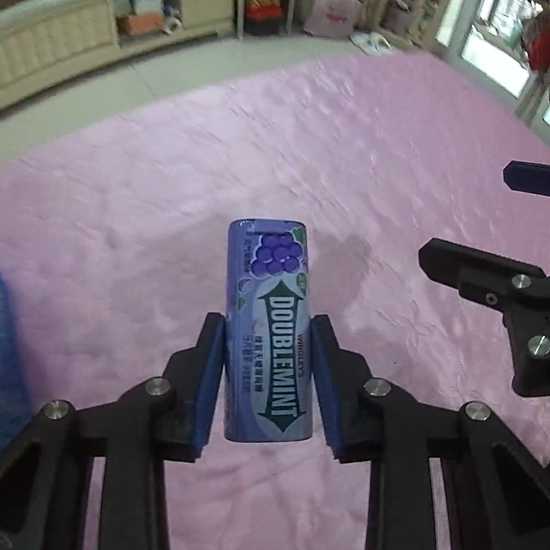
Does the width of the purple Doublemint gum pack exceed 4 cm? No.
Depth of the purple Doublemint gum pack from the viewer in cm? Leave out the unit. 10.7
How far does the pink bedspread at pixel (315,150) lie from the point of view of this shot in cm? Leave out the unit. 38.3
